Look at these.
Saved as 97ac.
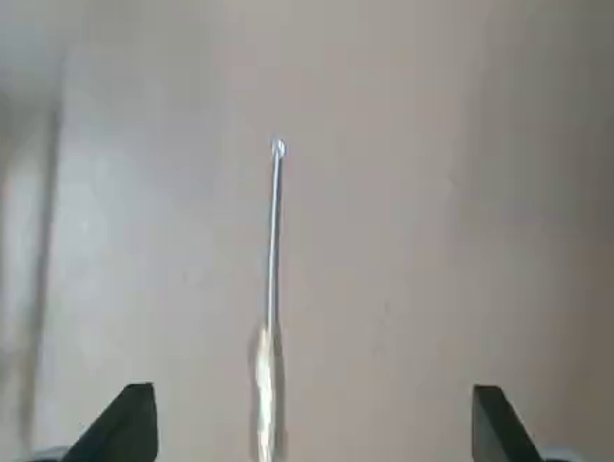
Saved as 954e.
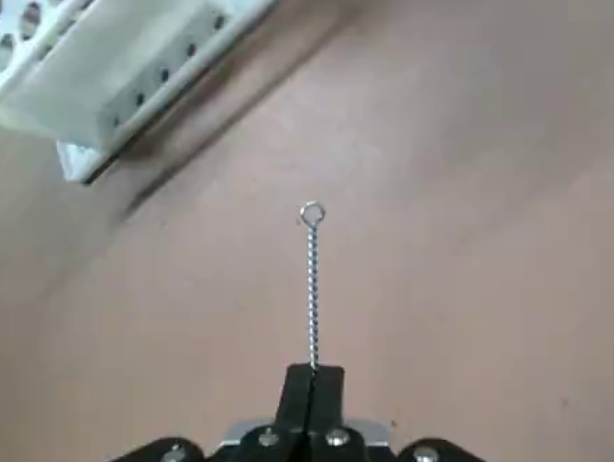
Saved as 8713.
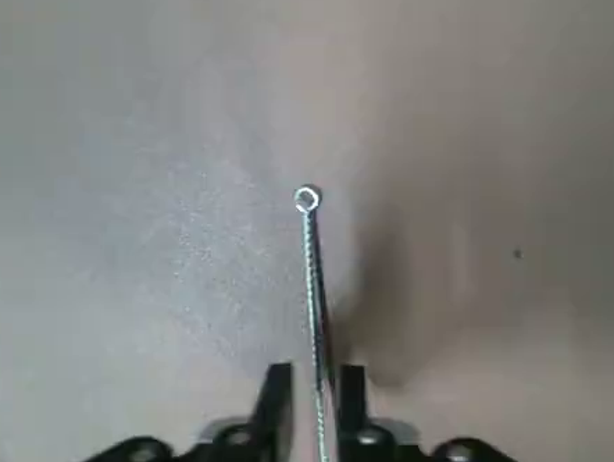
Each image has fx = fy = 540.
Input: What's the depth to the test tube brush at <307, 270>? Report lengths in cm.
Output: 15.5 centimeters.
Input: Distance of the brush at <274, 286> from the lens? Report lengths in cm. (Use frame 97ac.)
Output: 31.2 centimeters.
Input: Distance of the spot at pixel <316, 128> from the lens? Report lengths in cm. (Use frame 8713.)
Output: 14.0 centimeters.
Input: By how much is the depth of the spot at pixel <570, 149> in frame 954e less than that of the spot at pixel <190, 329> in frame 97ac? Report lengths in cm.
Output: 9.9 centimeters.
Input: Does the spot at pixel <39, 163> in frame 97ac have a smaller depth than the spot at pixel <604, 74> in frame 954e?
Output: No.
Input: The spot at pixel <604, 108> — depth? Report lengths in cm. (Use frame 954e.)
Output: 21.5 centimeters.
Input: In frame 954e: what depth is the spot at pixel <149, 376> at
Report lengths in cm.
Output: 35.8 centimeters.
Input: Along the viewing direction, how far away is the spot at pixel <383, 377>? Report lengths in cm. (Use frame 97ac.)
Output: 31.6 centimeters.
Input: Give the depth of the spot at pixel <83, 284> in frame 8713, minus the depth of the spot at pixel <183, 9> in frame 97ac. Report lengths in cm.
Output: -10.1 centimeters.
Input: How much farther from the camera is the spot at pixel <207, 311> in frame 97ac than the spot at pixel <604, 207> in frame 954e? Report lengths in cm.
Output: 10.5 centimeters.
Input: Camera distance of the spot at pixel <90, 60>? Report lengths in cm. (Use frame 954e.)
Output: 33.0 centimeters.
